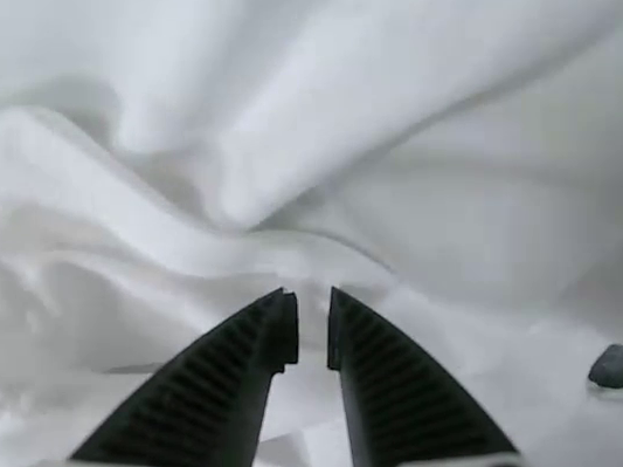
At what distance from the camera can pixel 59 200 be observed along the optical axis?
118mm

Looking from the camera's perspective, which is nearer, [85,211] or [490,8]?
[490,8]

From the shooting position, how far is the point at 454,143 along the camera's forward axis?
0.109 m

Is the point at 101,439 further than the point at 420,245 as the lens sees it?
No

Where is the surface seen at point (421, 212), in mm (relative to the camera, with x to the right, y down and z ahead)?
(24, -5, 117)

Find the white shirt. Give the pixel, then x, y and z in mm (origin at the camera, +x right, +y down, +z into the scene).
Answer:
(428,103), at (22, -25, 102)

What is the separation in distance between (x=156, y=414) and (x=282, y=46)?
0.070 meters

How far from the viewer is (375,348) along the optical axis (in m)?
0.108

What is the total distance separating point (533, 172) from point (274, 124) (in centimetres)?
5.5

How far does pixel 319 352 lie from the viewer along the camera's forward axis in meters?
0.135

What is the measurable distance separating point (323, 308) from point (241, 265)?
0.074ft

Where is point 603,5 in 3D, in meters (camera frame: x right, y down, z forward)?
(0.050, -0.039, 0.090)

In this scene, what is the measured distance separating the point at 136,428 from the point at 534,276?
0.091m

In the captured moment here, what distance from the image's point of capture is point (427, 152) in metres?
0.110

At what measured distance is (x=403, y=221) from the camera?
0.118 metres

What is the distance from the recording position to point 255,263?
123mm

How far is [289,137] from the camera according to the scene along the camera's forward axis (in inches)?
4.29

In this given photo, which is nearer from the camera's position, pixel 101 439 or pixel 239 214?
pixel 101 439
